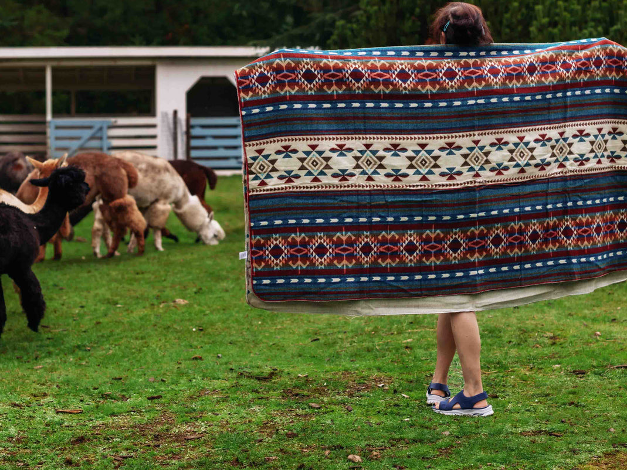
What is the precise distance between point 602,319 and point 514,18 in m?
8.00

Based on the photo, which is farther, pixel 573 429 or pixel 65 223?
pixel 65 223

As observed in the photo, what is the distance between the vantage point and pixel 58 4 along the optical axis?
42552 millimetres

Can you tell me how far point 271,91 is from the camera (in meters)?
4.93

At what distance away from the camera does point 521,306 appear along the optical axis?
958cm

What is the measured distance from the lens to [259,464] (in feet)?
16.1

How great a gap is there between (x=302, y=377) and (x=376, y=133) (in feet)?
7.76

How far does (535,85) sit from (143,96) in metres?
37.7

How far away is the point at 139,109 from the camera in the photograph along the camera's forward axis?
42359 mm

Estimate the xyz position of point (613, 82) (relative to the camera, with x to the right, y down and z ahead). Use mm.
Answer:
(1700, -867, 5482)

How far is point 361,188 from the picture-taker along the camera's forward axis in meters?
5.12

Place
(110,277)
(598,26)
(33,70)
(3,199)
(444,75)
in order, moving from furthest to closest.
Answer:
(33,70) → (598,26) → (110,277) → (3,199) → (444,75)

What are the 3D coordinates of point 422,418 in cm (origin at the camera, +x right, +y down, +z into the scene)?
(64, 107, 566)

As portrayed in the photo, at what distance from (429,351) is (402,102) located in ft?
9.67

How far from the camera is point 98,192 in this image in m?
13.9

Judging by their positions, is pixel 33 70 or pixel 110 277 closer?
pixel 110 277

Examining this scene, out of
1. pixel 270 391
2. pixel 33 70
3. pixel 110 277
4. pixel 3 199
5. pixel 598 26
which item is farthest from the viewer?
pixel 33 70

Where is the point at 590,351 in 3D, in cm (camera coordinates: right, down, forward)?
(209, 88, 731)

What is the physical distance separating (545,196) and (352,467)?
72.9 inches

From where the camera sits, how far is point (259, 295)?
5.05 m

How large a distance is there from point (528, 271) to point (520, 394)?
112 centimetres

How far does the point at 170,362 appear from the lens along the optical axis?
24.5ft

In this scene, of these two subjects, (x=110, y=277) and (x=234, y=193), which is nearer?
(x=110, y=277)
